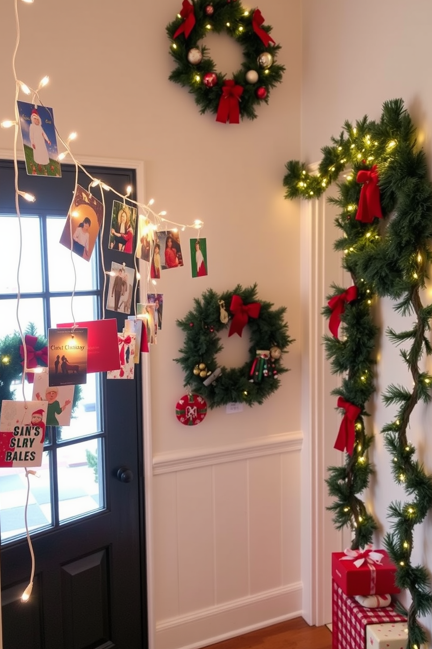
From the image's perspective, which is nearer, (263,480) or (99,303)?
(99,303)

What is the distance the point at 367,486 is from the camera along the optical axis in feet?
7.47

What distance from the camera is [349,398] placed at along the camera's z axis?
7.52 ft

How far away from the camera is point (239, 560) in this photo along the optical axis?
8.85 ft

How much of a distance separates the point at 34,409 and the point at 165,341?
4.20 feet

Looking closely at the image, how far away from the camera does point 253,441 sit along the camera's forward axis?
268 centimetres

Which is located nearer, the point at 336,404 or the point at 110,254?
the point at 110,254

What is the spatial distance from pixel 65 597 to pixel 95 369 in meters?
1.44

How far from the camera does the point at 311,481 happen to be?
275cm

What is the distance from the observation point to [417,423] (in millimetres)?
1959

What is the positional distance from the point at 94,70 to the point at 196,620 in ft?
8.09

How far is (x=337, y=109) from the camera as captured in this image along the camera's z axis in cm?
239

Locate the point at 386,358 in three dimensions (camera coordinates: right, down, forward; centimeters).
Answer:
(67, 13, 217)

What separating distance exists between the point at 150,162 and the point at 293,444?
151 centimetres

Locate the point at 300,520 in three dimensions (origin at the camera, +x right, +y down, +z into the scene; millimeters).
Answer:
(432, 1002, 2836)

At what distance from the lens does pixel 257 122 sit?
2572 mm

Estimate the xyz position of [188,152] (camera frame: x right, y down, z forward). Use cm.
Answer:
(-12, -76, 244)

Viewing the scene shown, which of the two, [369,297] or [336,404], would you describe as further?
[336,404]

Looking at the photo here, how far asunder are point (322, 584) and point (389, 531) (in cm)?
79

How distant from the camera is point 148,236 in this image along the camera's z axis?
1.59 metres

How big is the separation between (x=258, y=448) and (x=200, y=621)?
0.85 metres
